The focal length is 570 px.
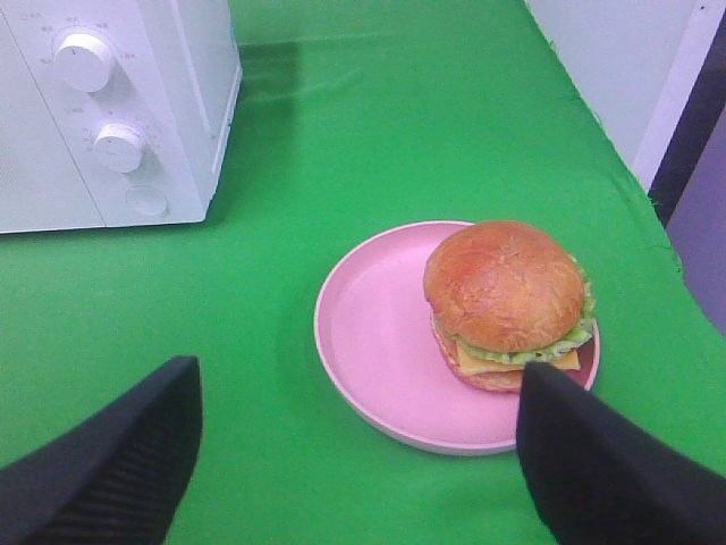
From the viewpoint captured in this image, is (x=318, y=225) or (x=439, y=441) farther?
(x=318, y=225)

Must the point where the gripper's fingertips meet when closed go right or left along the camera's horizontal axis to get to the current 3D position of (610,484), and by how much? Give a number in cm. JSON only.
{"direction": "right", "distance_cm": 3.6}

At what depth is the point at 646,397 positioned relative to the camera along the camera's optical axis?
396 millimetres

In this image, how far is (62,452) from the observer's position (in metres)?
0.078

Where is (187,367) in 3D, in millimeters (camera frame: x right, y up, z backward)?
(-33, -22, -107)

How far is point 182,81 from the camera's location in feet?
1.569

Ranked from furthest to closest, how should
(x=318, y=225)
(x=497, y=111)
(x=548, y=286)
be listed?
(x=497, y=111), (x=318, y=225), (x=548, y=286)

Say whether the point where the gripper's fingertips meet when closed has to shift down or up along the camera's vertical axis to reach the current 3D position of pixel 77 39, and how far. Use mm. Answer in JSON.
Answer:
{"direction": "up", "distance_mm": 179}

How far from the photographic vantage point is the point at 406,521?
34.7cm

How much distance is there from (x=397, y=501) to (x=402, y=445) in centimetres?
3.6

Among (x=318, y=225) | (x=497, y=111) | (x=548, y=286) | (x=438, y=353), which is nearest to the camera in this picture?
(x=548, y=286)

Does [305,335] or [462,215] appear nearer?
[305,335]

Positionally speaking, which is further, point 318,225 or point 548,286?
point 318,225

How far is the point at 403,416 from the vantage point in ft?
1.288

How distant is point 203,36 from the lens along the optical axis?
1.805 ft

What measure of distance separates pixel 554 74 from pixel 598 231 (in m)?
0.281

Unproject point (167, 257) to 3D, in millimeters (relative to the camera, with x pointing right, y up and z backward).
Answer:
(-178, -5, -515)

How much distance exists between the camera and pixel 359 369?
0.419 m

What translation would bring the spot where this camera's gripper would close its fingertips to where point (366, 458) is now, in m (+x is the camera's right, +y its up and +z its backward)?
(0.002, -0.105, -0.255)

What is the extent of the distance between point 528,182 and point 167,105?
13.48 inches

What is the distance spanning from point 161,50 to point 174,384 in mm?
397

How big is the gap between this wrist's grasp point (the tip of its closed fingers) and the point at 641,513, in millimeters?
58

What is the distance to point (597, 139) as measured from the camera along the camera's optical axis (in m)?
0.613

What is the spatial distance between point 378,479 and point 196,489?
117mm

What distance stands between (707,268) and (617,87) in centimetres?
68.8

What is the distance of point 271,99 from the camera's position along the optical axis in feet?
2.288

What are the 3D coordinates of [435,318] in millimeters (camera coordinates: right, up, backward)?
(51, -48, -410)
